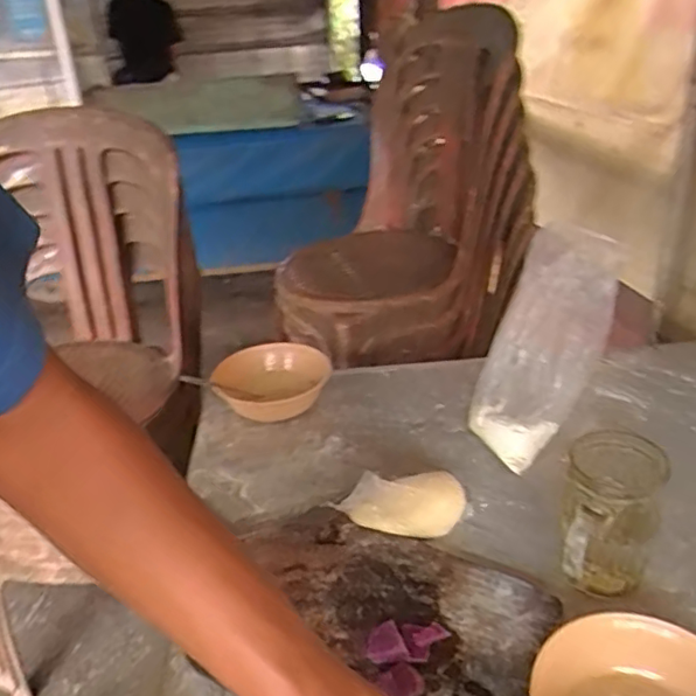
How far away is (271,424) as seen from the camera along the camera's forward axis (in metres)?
0.802

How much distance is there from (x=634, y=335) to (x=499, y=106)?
1.644 ft

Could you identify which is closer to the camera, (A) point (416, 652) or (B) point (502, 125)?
(A) point (416, 652)

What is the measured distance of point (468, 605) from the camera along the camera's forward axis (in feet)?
1.773

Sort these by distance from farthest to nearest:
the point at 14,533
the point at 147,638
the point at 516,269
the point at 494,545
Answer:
the point at 147,638 → the point at 516,269 → the point at 14,533 → the point at 494,545

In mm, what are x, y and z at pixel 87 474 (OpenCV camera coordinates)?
(-125, 61, 315)

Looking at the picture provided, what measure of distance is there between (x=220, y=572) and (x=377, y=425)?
483 millimetres

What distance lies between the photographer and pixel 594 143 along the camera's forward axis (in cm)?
135.2

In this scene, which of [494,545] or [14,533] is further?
[14,533]

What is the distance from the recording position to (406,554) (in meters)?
0.593

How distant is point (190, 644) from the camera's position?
0.321 m

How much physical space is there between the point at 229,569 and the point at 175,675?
0.260 m

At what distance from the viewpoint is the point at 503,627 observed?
0.519 metres

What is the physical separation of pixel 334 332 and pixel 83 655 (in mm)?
898

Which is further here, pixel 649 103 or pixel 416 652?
pixel 649 103

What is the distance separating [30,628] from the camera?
1.469m

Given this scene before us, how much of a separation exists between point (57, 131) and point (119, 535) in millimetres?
1043

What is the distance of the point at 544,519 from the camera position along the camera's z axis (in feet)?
2.061

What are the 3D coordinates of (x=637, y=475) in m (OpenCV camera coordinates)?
(0.234, 0.104, 0.532)

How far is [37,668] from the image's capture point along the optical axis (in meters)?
1.378

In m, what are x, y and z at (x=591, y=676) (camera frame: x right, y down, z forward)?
(0.178, 0.240, 0.480)

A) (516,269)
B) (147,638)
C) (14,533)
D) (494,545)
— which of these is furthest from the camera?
(147,638)

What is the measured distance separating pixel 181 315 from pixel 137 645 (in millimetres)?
749
